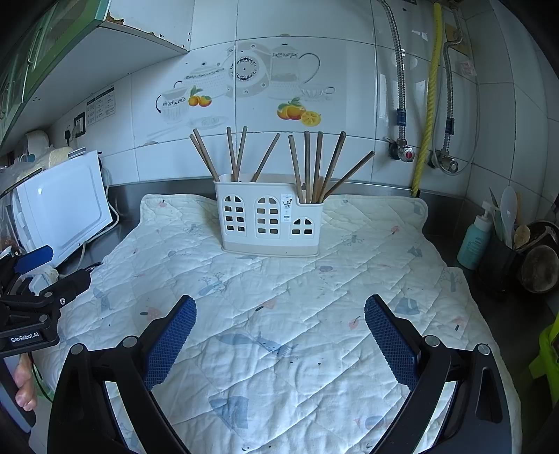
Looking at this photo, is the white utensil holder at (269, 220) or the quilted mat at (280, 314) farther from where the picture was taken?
The white utensil holder

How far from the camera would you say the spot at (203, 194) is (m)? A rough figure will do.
0.52 meters

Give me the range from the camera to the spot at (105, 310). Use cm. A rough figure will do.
26 centimeters

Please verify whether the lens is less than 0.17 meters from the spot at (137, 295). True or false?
False

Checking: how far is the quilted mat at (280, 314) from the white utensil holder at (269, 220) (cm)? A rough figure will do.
17 centimeters

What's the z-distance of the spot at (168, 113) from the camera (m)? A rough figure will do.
0.44 meters

